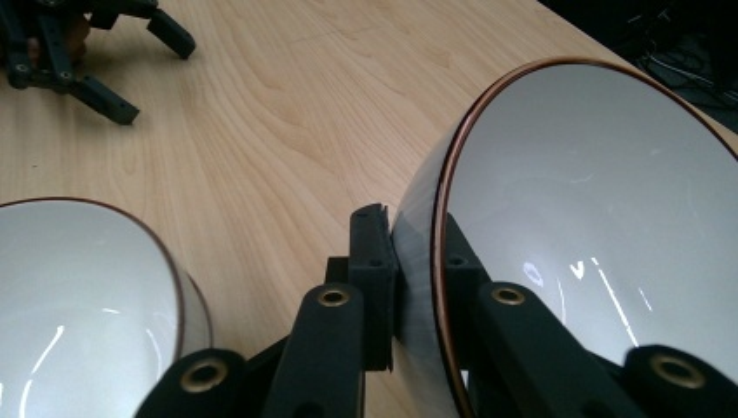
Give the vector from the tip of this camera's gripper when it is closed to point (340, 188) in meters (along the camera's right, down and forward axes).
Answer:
(-0.029, -0.021, 0.161)

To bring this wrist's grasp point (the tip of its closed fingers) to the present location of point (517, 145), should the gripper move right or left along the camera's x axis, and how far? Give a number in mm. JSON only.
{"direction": "right", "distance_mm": 45}

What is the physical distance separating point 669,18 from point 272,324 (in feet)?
6.169

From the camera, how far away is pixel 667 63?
1.532m

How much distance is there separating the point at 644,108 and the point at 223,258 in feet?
0.728

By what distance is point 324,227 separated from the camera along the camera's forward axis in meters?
0.253

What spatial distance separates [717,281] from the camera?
12.1cm

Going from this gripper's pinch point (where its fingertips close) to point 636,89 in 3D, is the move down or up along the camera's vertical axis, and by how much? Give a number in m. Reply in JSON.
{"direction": "up", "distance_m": 0.043}

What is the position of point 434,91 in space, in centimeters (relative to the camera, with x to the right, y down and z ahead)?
(6.0, -10.7, 34.5)

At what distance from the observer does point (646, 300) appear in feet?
0.459

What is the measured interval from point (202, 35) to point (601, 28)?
1691 millimetres

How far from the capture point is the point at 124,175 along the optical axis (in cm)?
27.1

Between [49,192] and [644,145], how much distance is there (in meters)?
0.340

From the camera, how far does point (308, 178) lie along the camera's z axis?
0.909 ft

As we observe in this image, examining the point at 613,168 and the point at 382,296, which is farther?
the point at 613,168

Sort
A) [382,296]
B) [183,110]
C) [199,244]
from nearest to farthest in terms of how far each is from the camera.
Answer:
[382,296] → [199,244] → [183,110]

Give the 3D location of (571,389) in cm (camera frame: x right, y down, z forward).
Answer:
(2.6, 2.3, 4.8)

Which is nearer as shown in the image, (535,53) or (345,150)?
(345,150)

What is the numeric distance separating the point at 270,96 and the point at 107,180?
0.463ft

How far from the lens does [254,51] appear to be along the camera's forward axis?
1.209 feet

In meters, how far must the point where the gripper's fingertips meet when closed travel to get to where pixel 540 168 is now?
0.069

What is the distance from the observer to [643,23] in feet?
4.812

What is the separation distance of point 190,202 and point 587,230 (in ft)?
0.780

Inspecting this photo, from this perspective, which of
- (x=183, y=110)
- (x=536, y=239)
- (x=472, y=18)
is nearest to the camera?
(x=536, y=239)

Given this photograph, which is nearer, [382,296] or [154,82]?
[382,296]

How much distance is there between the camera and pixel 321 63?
0.361 m

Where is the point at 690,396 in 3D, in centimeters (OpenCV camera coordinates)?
(4.2, 2.5, 4.9)
